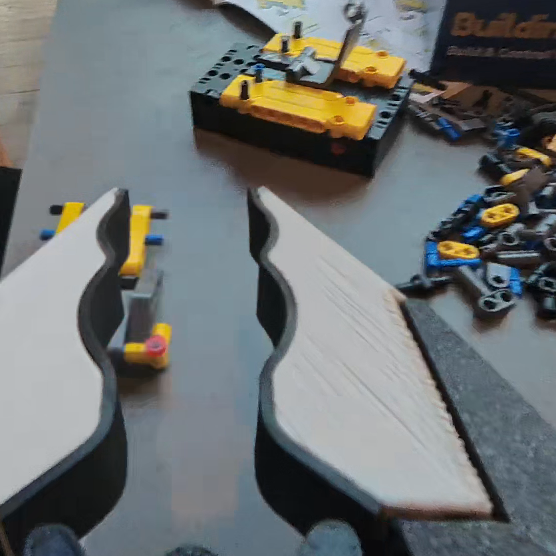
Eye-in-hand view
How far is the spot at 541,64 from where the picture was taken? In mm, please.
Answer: 313 mm.
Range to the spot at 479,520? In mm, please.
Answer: Depth: 69 mm.
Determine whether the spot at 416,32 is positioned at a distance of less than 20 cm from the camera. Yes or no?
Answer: no
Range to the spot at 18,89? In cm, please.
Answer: That's 150.0 cm.
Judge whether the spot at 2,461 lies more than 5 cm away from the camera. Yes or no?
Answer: yes
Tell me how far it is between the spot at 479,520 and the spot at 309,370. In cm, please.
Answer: It's about 2.8 cm.
